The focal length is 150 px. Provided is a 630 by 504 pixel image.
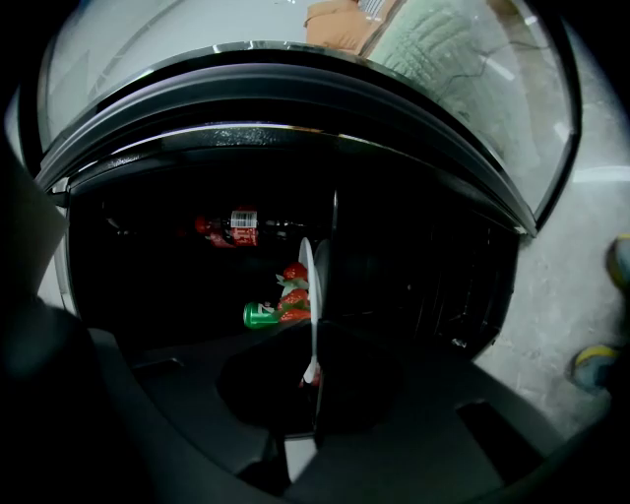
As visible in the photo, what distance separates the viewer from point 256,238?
17.5cm

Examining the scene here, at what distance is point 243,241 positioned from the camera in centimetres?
17.5

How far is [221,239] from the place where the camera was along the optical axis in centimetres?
21.7

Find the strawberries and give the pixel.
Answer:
(292,294)

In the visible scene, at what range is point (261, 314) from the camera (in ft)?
0.869

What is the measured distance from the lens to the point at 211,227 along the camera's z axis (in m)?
0.176

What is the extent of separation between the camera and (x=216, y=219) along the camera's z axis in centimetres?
17.3
